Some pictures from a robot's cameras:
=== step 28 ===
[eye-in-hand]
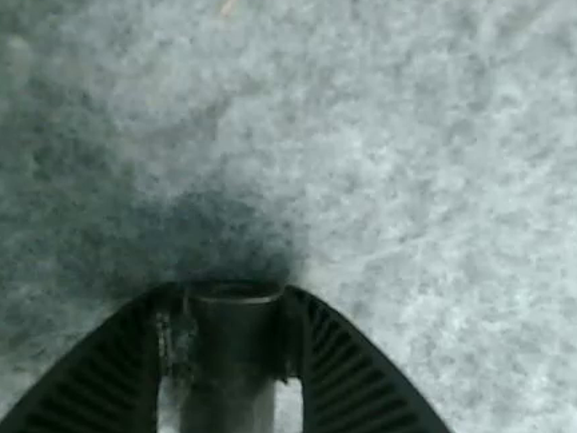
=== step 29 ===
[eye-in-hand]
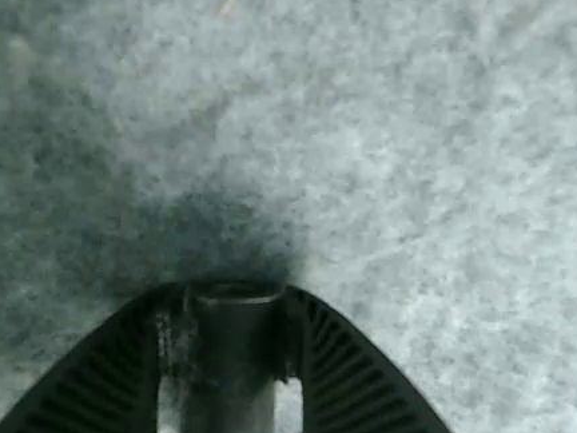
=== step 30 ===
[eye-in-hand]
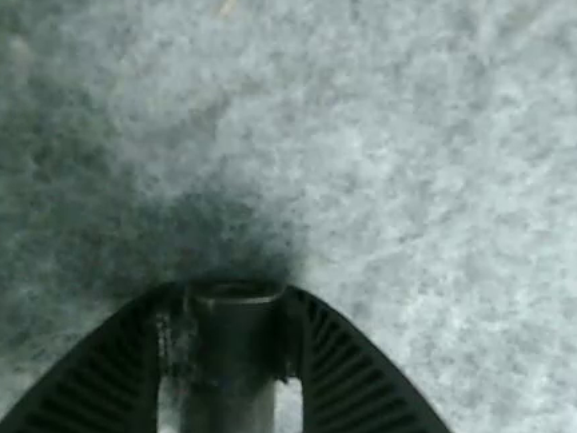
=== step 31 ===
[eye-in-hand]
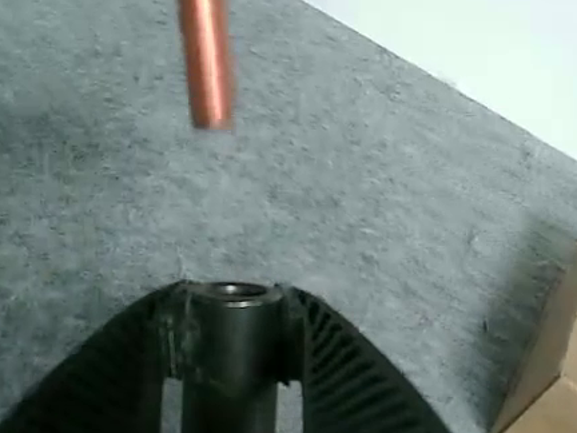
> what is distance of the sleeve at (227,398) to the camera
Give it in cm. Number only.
11.5
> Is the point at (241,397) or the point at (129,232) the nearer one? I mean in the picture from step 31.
point at (241,397)
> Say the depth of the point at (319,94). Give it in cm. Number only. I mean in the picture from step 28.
10.5
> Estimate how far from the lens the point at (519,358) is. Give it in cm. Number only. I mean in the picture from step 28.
12.1
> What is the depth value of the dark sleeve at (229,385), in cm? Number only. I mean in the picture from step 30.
10.3
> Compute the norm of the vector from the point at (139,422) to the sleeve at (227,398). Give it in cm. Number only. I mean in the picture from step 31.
2.9
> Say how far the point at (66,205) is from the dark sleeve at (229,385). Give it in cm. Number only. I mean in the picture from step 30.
4.3
